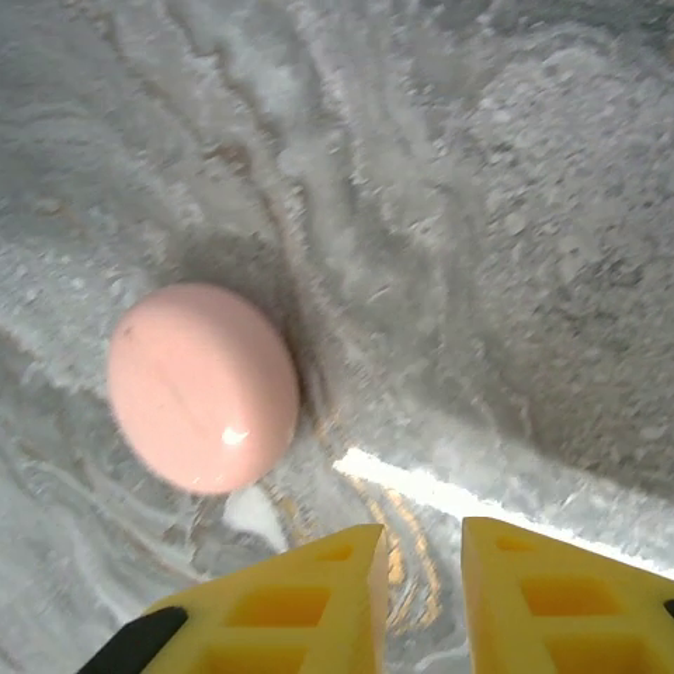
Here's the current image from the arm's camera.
1. fingertips—the pink disc distance in cm? Roughly is fine.
6
